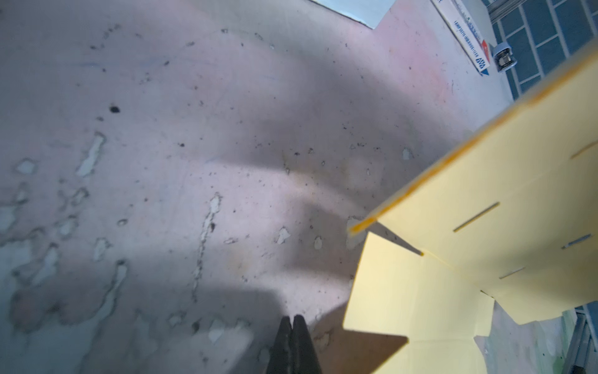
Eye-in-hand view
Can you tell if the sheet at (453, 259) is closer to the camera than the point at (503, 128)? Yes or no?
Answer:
no
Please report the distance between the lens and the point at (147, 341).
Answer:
7.5 centimeters
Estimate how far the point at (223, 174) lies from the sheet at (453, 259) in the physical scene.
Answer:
13.7 centimeters
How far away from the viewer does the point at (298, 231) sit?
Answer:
11.6 centimeters
